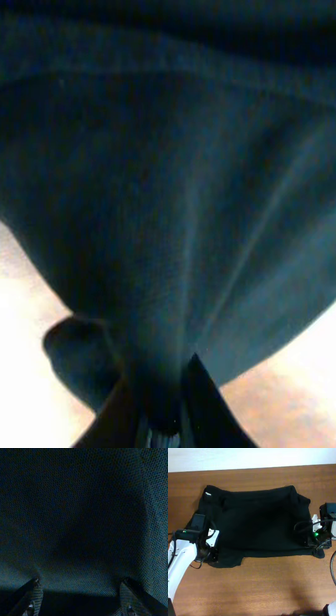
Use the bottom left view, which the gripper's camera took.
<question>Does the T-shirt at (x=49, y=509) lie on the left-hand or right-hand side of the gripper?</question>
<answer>left</answer>
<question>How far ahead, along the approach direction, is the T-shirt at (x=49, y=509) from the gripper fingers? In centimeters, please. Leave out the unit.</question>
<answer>1.0</answer>
